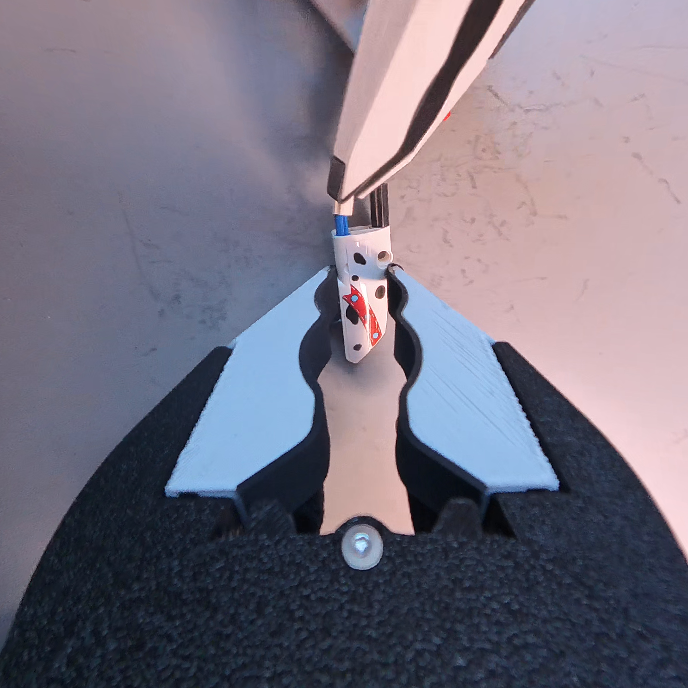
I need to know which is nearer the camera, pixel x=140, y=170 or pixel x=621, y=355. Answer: pixel x=140, y=170
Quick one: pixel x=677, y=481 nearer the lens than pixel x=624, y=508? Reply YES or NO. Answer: NO
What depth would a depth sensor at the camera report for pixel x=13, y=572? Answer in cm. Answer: 16.7cm
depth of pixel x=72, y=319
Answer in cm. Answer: 15.2cm
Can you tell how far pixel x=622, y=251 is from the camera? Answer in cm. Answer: 16.1cm
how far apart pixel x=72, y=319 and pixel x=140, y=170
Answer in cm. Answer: 6.3cm
